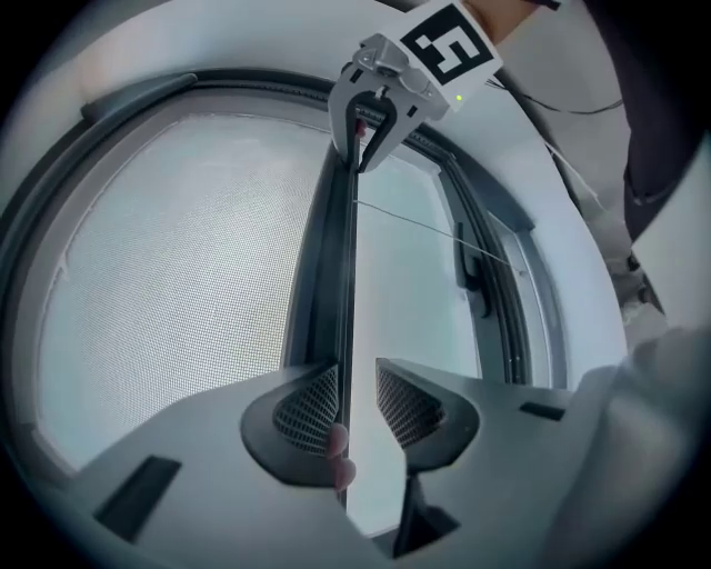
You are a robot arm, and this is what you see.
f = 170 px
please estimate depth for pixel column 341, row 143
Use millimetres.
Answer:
156
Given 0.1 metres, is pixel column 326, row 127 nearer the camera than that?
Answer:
No.
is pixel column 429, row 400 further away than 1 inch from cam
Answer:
Yes.
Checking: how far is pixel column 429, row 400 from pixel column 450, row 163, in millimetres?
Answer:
528
